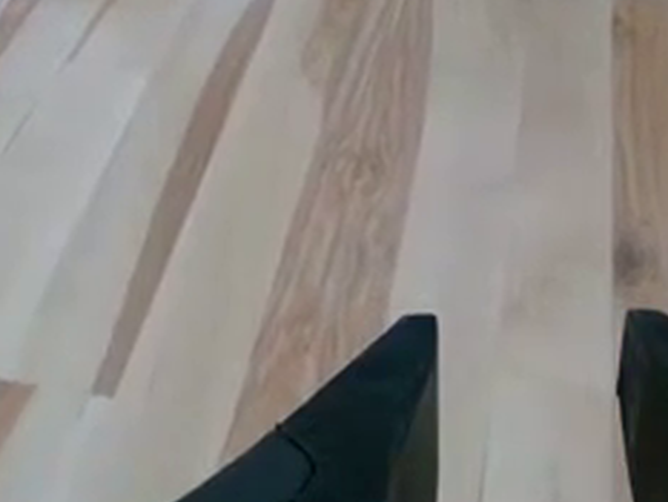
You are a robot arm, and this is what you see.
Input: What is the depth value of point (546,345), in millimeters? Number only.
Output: 349
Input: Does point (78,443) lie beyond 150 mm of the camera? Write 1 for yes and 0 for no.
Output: 1
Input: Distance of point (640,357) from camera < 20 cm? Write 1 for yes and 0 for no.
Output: 1
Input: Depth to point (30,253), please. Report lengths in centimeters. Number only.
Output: 38.9
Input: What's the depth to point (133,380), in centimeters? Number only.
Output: 35.0
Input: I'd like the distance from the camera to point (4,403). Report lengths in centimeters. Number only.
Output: 34.7
